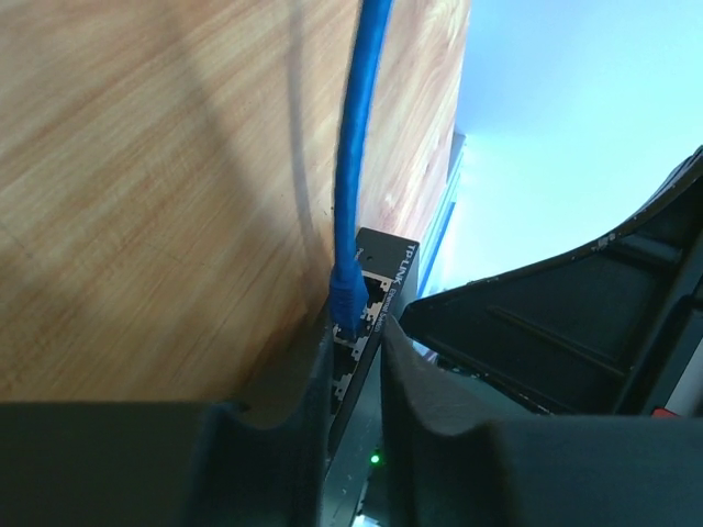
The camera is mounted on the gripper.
camera distance difference the spot at x=299, y=317 vs the spot at x=113, y=488: 0.113 m
more remote of the spot at x=490, y=21 and the spot at x=514, y=144: The spot at x=514, y=144
viewer distance to the spot at x=420, y=131: 0.234 m
the spot at x=146, y=288 depth beyond the spot at x=148, y=464: 0.040 m
line length the spot at x=420, y=131 to the spot at x=146, y=288: 0.193 m
